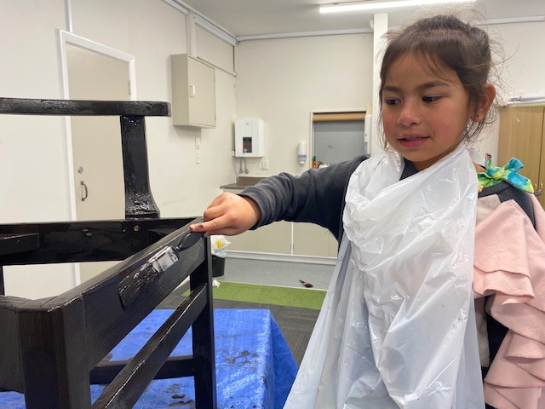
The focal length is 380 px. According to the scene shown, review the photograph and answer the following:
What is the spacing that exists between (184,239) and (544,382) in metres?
0.60

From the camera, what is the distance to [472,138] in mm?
767

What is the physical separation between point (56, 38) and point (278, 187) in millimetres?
1956

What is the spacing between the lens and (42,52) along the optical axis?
203 centimetres

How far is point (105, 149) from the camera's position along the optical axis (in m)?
2.52

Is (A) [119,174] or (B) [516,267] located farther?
(A) [119,174]

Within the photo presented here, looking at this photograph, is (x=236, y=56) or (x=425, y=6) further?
(x=236, y=56)

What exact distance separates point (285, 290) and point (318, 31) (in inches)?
115

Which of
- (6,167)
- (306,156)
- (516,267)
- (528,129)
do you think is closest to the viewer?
(516,267)

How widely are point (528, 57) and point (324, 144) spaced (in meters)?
2.27

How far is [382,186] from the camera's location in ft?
2.54

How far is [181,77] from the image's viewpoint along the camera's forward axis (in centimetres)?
333

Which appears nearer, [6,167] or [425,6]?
[425,6]

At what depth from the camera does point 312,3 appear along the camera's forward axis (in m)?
3.46

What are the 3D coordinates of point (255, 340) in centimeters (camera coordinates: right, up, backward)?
(-5, -42, -118)

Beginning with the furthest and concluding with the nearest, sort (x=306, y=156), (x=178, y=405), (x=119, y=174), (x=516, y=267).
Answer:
(x=306, y=156) → (x=119, y=174) → (x=178, y=405) → (x=516, y=267)

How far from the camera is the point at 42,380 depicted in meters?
0.29

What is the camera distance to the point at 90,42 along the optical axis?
7.74 feet

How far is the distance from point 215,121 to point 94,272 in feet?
7.03

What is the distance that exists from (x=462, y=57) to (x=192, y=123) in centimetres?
299

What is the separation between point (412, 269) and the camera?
0.65 metres

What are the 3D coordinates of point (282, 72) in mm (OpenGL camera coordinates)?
(117, 1577, -4562)

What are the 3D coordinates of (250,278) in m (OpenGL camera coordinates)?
(-0.22, -0.73, -3.80)
